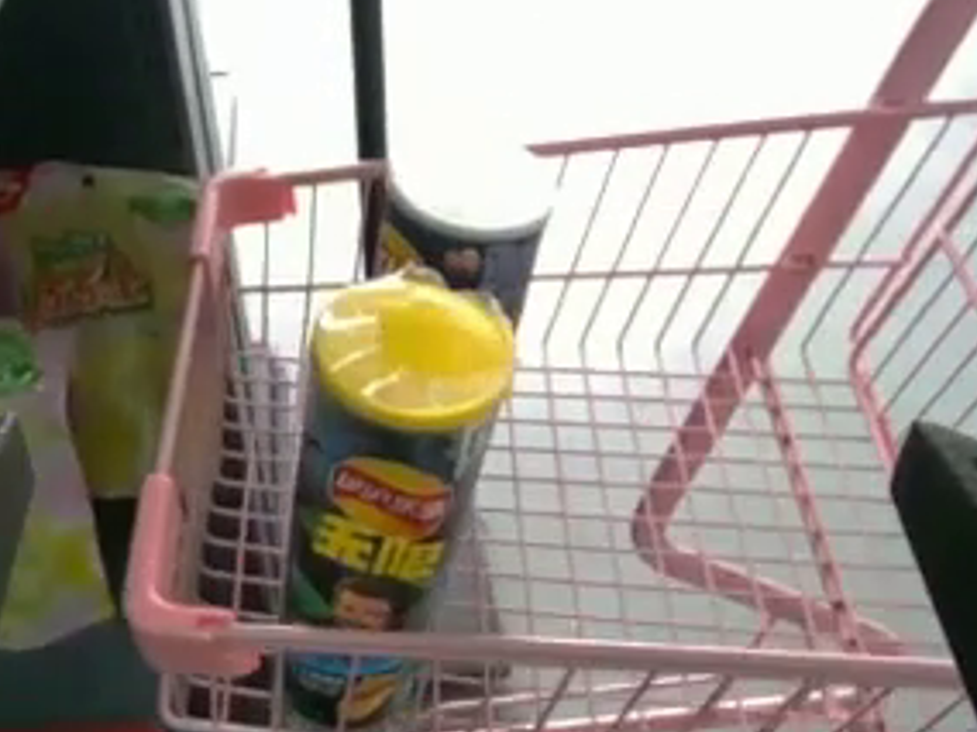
Question: the yellow lid at pixel [411, 338], width
Answer: 0.07 m

Question: Can you see whether the can at pixel [462, 201] or the yellow lid at pixel [411, 338] is farther from the camera?
Answer: The can

